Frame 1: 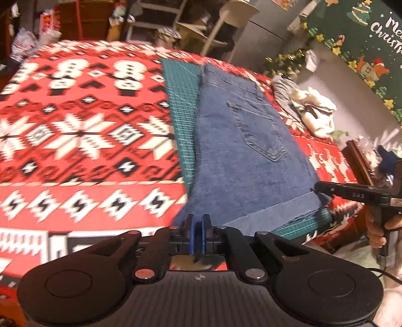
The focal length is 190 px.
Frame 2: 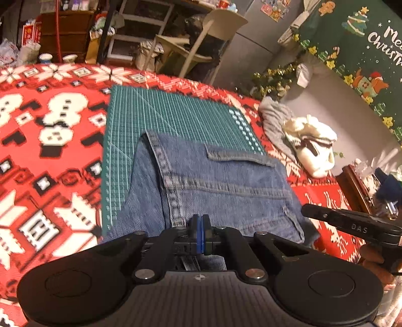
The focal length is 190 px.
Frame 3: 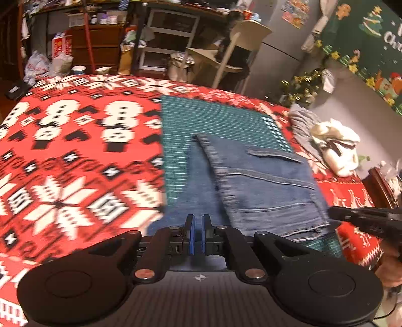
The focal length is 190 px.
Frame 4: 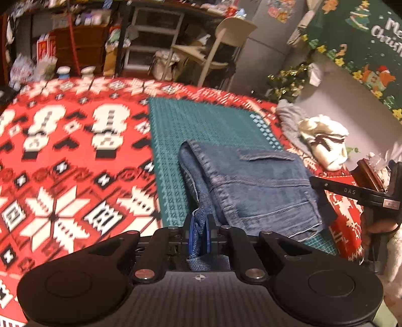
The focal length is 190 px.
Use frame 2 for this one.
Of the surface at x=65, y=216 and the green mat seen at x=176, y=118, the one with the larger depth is the green mat seen at x=176, y=118.
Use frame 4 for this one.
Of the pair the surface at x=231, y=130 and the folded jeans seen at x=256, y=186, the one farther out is the surface at x=231, y=130.
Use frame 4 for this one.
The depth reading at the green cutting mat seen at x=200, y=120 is 0.367 m.
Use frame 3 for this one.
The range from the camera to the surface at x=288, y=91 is 1.423 m.
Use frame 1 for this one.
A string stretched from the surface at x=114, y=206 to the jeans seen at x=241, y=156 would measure 0.190 m.
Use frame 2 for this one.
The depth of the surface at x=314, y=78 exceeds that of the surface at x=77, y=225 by 0.988 m.
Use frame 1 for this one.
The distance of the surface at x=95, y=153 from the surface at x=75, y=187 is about 0.052 m.
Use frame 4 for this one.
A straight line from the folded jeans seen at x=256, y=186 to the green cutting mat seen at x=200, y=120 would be 0.187 m long.
